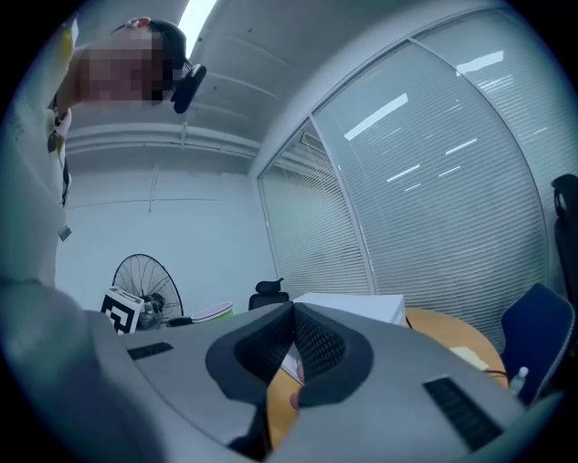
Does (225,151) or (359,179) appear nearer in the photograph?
(359,179)

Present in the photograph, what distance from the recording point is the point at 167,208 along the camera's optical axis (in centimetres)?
142.5

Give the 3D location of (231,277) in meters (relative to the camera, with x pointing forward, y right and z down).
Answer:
(1.592, -0.714, 0.566)

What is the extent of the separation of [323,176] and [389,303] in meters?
1.033

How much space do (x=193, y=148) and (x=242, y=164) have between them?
900 mm

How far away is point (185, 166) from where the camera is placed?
5.595 ft

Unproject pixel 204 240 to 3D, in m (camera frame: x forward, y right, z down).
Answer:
(1.573, -1.052, 0.114)

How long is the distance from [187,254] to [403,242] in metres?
2.027

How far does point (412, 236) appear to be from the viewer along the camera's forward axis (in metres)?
0.624

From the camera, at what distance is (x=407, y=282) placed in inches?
25.14

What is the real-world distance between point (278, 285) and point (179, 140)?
2140mm

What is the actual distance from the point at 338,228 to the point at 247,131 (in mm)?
2511

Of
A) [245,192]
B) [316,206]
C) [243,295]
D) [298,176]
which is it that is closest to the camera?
[316,206]

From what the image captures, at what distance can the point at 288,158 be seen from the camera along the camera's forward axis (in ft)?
4.760

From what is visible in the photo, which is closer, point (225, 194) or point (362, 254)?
point (362, 254)

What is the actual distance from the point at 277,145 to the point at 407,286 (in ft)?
6.240

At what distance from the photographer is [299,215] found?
4.487 ft

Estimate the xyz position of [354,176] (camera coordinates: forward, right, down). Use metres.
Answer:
(0.883, 0.466, -0.391)

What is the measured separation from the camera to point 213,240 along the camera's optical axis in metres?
1.624

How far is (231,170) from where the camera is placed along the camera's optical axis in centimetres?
209.0

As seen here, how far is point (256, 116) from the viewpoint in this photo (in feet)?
6.520

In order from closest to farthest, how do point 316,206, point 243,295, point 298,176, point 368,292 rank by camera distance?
1. point 368,292
2. point 316,206
3. point 298,176
4. point 243,295

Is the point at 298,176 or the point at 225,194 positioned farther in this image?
the point at 225,194
